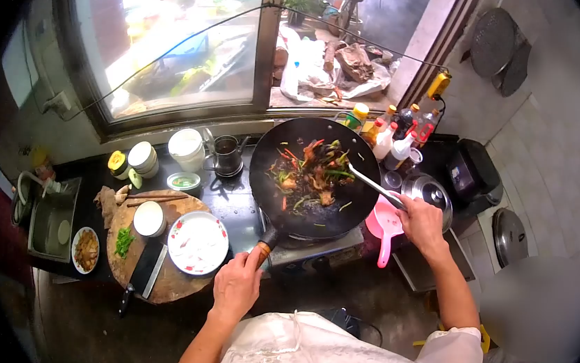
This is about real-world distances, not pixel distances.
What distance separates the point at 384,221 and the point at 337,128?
1.247 ft

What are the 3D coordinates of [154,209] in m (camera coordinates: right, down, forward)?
(-0.387, 0.077, 0.516)

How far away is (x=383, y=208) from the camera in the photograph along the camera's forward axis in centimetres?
79.6

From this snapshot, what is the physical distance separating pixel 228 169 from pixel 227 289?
0.489 metres

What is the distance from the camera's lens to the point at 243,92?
29.12 inches

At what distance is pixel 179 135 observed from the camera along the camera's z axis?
0.665m

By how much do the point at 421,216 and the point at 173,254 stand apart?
23.87 inches

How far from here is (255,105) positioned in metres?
0.751

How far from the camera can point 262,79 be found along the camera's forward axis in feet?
2.202

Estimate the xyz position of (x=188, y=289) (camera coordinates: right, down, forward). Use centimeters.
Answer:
(-28.9, 30.1, 49.6)

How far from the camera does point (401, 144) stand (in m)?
0.768

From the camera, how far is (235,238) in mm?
656

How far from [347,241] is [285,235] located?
0.181 meters

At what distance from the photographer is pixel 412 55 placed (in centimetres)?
72.7

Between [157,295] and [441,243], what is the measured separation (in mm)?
695

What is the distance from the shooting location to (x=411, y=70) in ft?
2.564

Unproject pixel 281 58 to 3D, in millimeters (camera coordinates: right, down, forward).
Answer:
(-44, -550, 846)
